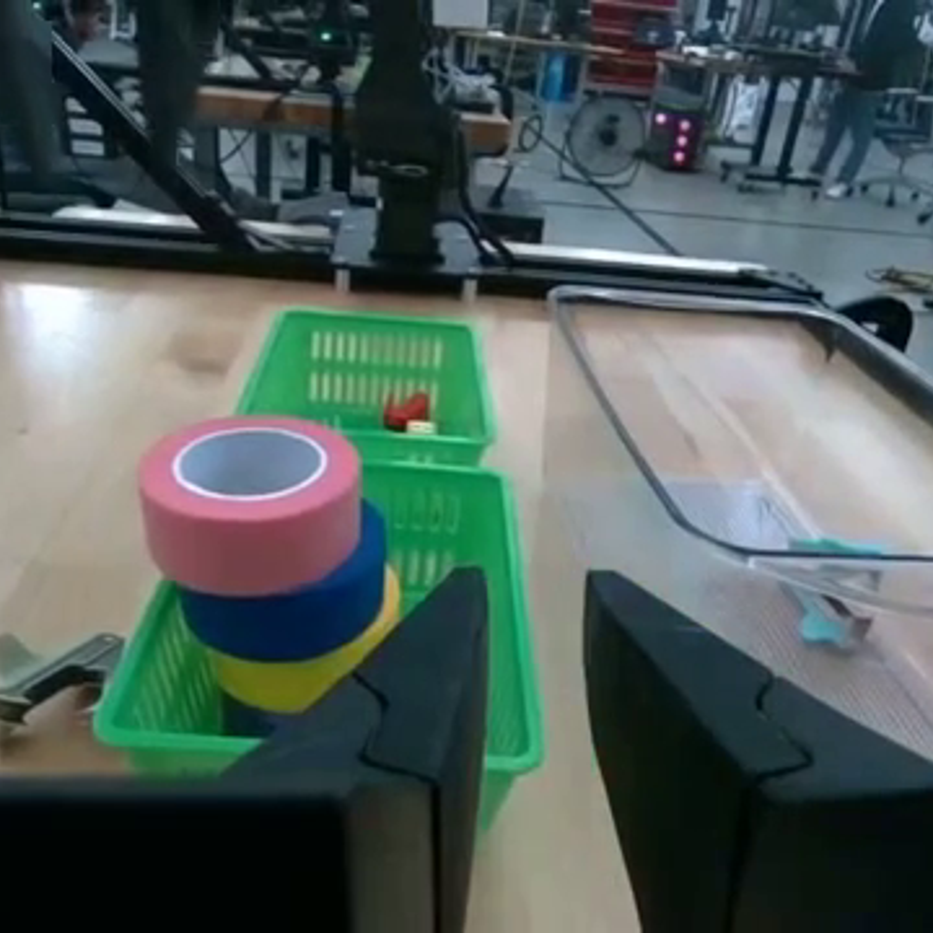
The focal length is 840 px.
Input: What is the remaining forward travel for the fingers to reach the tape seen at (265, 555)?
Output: 9.8 cm
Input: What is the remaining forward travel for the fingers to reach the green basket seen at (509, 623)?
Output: 13.1 cm
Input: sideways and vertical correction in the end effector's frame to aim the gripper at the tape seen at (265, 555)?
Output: left 6.2 cm, down 4.2 cm
